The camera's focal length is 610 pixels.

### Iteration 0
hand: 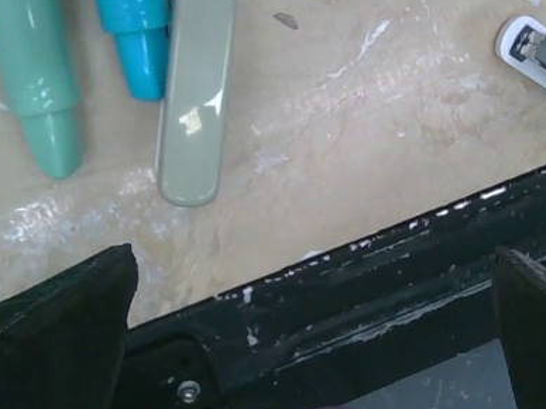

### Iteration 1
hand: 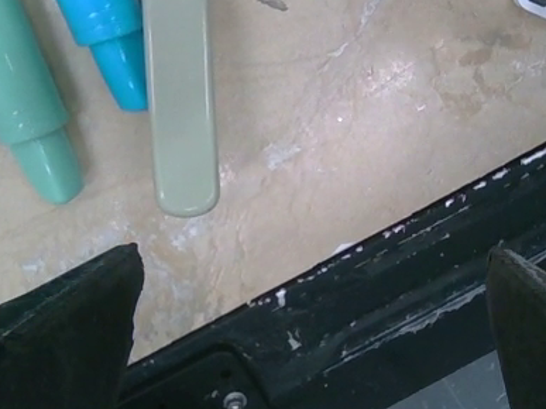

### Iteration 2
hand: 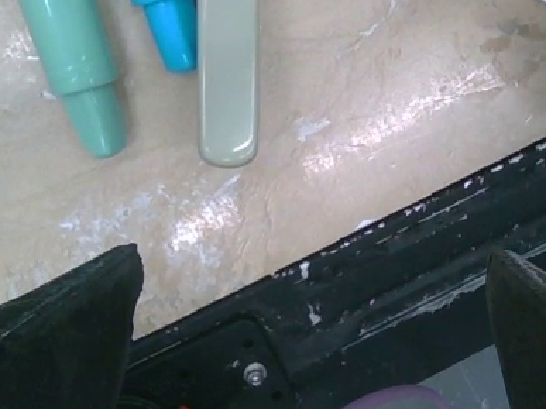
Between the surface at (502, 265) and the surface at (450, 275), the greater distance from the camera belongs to the surface at (450, 275).
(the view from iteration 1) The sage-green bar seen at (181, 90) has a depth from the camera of 10.2 inches.
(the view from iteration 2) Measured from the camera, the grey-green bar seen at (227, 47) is 10.9 inches away.
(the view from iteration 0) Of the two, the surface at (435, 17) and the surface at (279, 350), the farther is the surface at (279, 350).
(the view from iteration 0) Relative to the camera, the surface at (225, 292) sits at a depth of 14.7 inches.
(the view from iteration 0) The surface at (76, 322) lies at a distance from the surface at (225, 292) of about 10.1 inches.
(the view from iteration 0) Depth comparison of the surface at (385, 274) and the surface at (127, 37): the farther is the surface at (385, 274).
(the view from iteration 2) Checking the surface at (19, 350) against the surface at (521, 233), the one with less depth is the surface at (19, 350).
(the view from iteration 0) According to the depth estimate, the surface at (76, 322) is 4.7 inches from the camera.
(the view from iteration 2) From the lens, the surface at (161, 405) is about 14.5 inches away.
